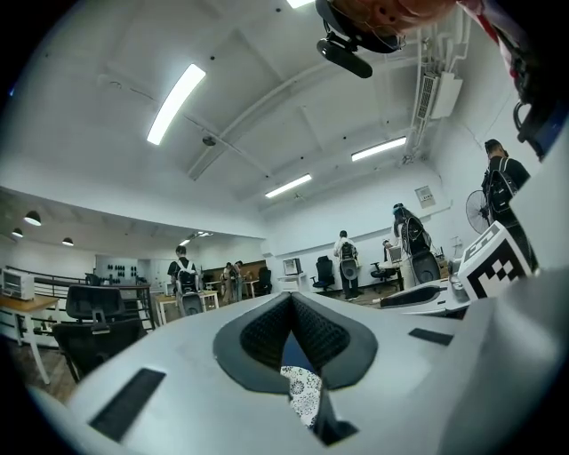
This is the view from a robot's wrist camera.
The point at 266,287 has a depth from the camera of 13.4 ft.
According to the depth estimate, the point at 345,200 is 11.5 ft from the camera.
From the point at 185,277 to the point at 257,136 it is 9.0 ft.
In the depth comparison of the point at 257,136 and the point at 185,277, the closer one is the point at 185,277.
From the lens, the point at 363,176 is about 10.8 ft away.
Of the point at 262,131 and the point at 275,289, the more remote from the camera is the point at 275,289.
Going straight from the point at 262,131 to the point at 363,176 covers 9.3 ft.
